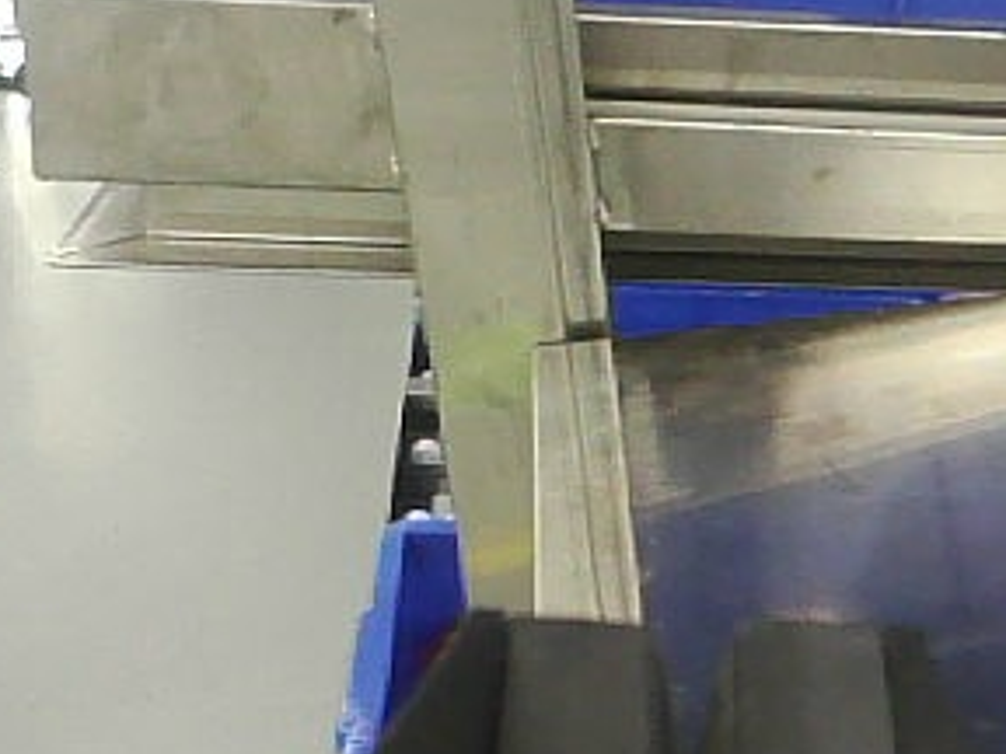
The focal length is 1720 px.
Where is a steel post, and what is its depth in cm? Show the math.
Location: (476, 89)
Edges: (392, 121), (582, 94)
Size in pixels = sqrt((582 - 392)**2 + (121 - 94)**2) = 192 px
True size ~ 6.1 cm
Depth = focal length * true size / size in pixels = 1720 * 6.1 / 192 = 54.6 cm
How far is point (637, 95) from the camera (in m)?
0.598
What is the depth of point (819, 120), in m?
0.588
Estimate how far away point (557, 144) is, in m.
0.560
